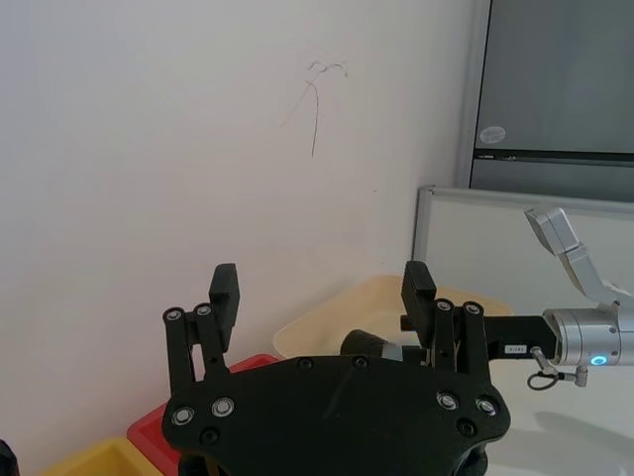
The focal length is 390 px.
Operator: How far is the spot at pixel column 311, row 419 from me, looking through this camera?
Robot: It's roughly 4.0 inches from the lens.
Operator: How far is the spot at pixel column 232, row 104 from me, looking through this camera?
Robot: It's roughly 17.9 inches from the lens.
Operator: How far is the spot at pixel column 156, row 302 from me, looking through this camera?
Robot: It's roughly 16.9 inches from the lens.
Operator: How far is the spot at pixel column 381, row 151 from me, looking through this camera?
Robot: It's roughly 29.4 inches from the lens.
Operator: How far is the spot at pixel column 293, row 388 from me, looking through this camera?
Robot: It's roughly 4.4 inches from the lens.
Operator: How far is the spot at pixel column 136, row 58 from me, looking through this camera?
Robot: It's roughly 14.2 inches from the lens.
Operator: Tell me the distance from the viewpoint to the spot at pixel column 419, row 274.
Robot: 6.7 inches or so.
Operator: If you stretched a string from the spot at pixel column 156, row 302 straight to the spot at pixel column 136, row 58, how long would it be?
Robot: My estimate is 9.8 inches.
